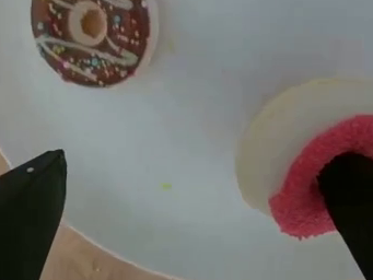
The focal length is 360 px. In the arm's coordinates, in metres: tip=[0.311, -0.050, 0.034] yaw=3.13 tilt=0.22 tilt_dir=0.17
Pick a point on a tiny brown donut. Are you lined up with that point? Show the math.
Tiny brown donut: pixel (91, 19)
Going straight down, the gripper lands at: (201, 110)
Offset right in the picture ≈ -0.038 m
Offset up in the picture ≈ 0.038 m
Picture right, in the arm's axes = (cos(yaw), sin(yaw)) = (cos(3.13), sin(3.13)) = (-1.000, 0.012)
Picture up, in the arm's axes = (-sin(yaw), cos(yaw)) = (-0.012, -1.000)
Move = offset right × picture right + offset up × picture up = -0.038 × (-1.000, 0.012) + 0.038 × (-0.012, -1.000) = (0.038, -0.038) m
New position = tip + move = (0.311, -0.050) + (0.038, -0.038) = (0.349, -0.088) m
Distance to move = √(0.038² + (-0.038)²) = 0.054 m
Lined up (within 0.02 m)? 0.054 ≥ 0.02, so no
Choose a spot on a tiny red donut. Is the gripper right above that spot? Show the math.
Tiny red donut: pixel (299, 197)
Going straight down, the gripper lands at: (201, 110)
Offset right in the picture ≈ 0.032 m
Offset up in the picture ≈ -0.005 m
Picture right, in the arm's axes = (cos(yaw), sin(yaw)) = (cos(3.13), sin(3.13)) = (-1.000, 0.012)
Picture up, in the arm's axes = (-sin(yaw), cos(yaw)) = (-0.012, -1.000)
Move = offset right × picture right + offset up × picture up = 0.032 × (-1.000, 0.012) + (-0.005) × (-0.012, -1.000) = (-0.032, 0.005) m
New position = tip + move = (0.311, -0.050) + (-0.032, 0.005) = (0.279, -0.045) m
Distance to move = √((-0.032)² + 0.005²) = 0.032 m
Lined up (within 0.02 m)? 0.032 ≥ 0.02, so no
